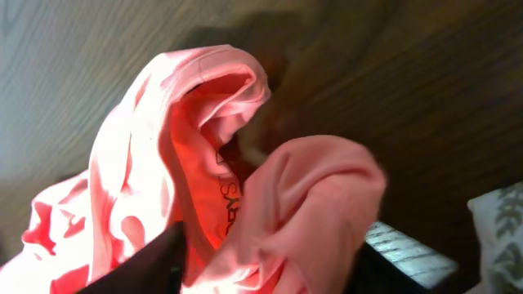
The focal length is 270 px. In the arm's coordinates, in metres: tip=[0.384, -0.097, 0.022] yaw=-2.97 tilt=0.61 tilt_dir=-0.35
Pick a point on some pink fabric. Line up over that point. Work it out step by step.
Pink fabric: at (306, 231)
Where the gripper would land: (258, 243)
Error right in the picture: about 0.021 m
Error up in the picture: about 0.013 m
Picture right, in the arm's axes = (cos(yaw), sin(yaw)) = (cos(-2.97), sin(-2.97)) = (-0.985, -0.171)
Picture up, in the arm's axes = (-sin(yaw), cos(yaw)) = (0.171, -0.985)
Move = error right * picture right + error up * picture up = 0.021 * (-0.985, -0.171) + 0.013 * (0.171, -0.985) = (-0.018, -0.016) m
New position = tip + move = (0.384, -0.097) + (-0.018, -0.016) = (0.366, -0.113) m
Distance to move = sqrt((-0.018)^2 + (-0.016)^2) = 0.024 m
Lined up before moving (within 0.02 m)? 0.024 >= 0.02, so no
